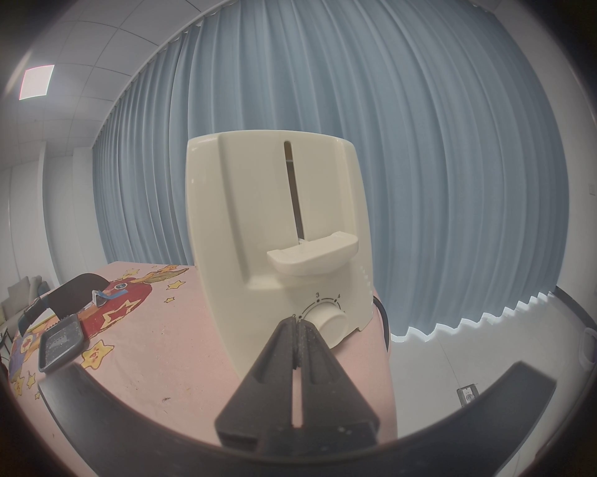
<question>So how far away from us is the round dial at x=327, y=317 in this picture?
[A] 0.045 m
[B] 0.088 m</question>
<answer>[B]</answer>
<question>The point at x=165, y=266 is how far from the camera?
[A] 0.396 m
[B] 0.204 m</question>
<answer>[A]</answer>
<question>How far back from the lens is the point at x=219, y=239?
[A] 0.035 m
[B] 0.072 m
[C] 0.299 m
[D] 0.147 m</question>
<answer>[B]</answer>
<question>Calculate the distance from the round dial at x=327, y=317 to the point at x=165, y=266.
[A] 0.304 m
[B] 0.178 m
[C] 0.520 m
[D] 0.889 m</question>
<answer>[C]</answer>
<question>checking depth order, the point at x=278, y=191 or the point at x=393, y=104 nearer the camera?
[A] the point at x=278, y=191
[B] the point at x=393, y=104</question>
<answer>[A]</answer>
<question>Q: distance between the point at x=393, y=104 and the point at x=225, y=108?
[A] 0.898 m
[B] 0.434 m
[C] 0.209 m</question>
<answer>[A]</answer>
